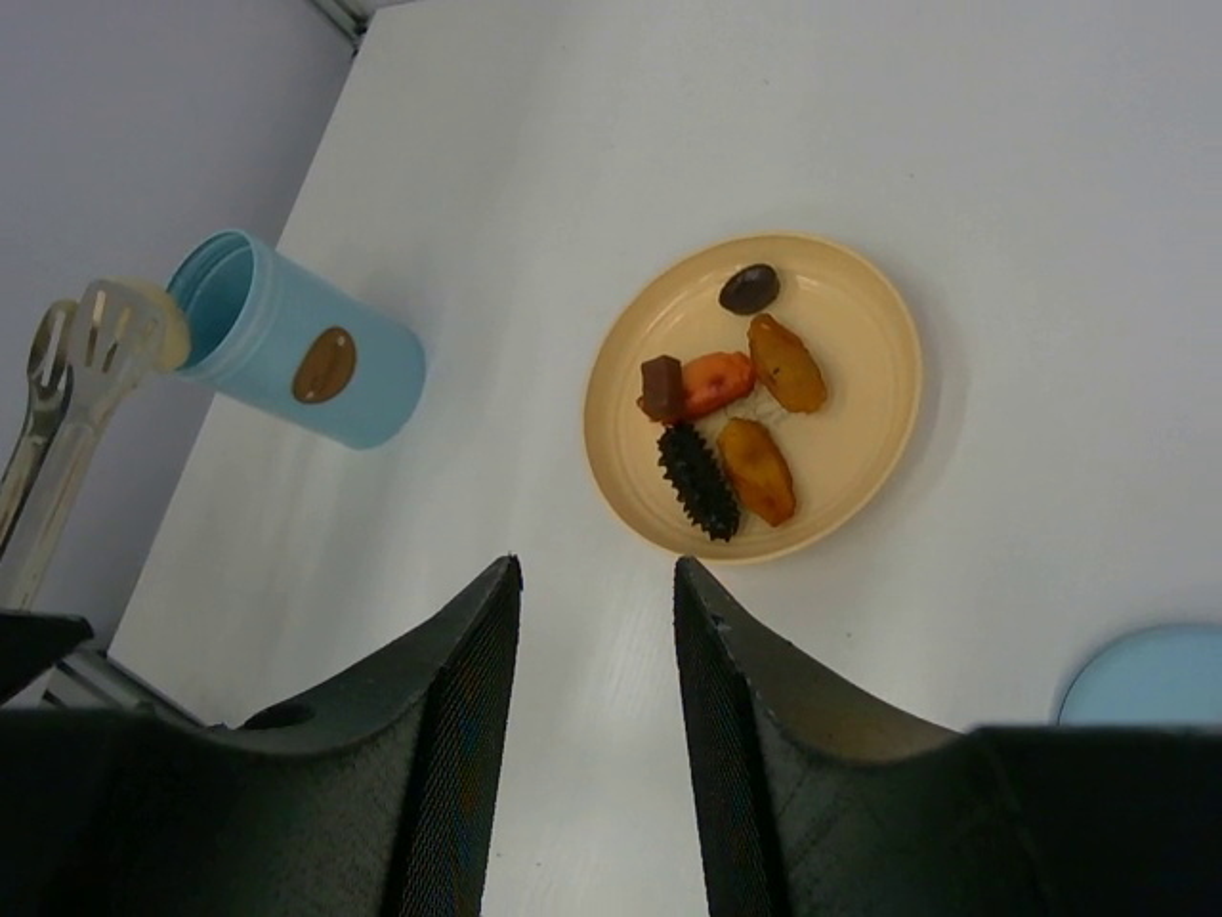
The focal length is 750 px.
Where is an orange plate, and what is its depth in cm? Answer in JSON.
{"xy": [837, 300], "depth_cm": 42.7}
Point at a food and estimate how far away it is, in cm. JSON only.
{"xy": [757, 469], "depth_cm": 40.5}
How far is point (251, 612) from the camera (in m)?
0.601
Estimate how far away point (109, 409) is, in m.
0.393
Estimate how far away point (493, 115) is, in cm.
64.0
